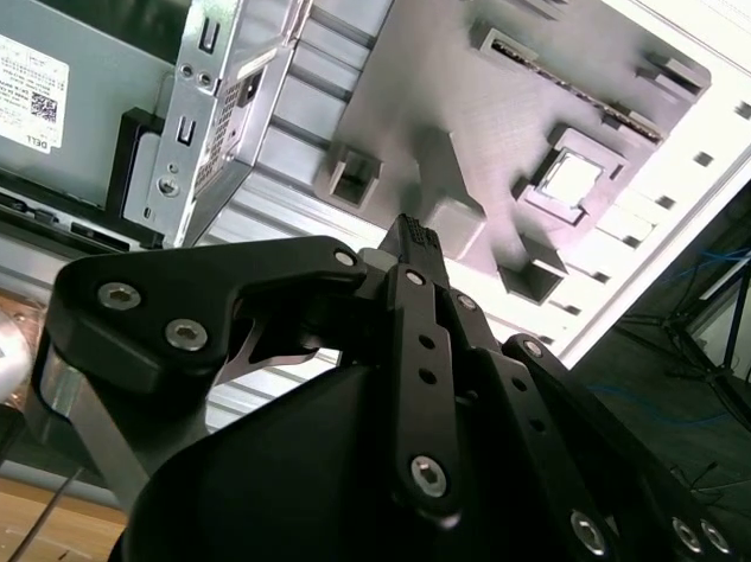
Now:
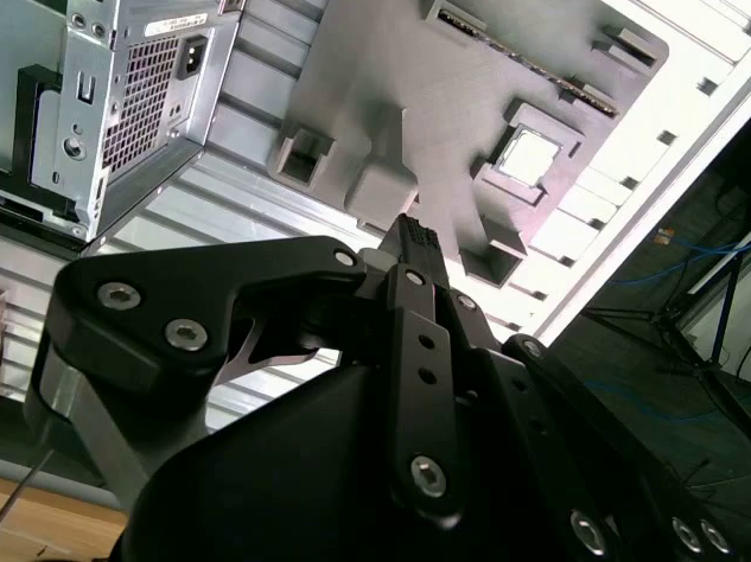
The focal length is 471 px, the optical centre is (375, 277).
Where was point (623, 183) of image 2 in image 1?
[659, 202]
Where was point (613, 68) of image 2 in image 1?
[657, 94]
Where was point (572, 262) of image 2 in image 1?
[606, 278]
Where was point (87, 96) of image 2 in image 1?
[186, 138]
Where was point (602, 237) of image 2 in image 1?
[636, 255]
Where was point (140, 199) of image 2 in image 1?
[206, 226]
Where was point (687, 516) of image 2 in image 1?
on the gripper
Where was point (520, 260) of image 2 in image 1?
[561, 278]
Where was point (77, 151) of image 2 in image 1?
[171, 188]
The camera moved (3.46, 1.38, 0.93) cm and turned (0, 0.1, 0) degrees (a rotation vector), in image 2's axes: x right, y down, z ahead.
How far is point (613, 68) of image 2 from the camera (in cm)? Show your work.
In image 1: (657, 94)
Lens distortion: small
Without the rotation = (657, 94) rotated by (0, -0.1, 0) degrees = (656, 94)
Shift in x = 656 - 613 = 43 px
Pixels from centre = 656 - 375 = 281 px
Depth = (focal length * move right - pixels from centre * move ahead) / shift = (471 * 3.46 - 281 * 0.93) / 43 = (1629.66 - 261.33) / 43 = 1368.33 / 43 = 31.8 cm
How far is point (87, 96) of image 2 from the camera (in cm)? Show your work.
In image 1: (186, 138)
Lens distortion: small
Without the rotation = (186, 138) rotated by (0, -0.1, 0) degrees = (185, 138)
Shift in x = 185 - 87 = 98 px
Pixels from centre = 185 - 375 = -190 px
Depth = (focal length * move right - pixels from centre * move ahead) / shift = (471 * 3.46 - (-190) * 0.93) / 98 = (1629.66 - (-176.7)) / 98 = 1806.36 / 98 = 18.4 cm
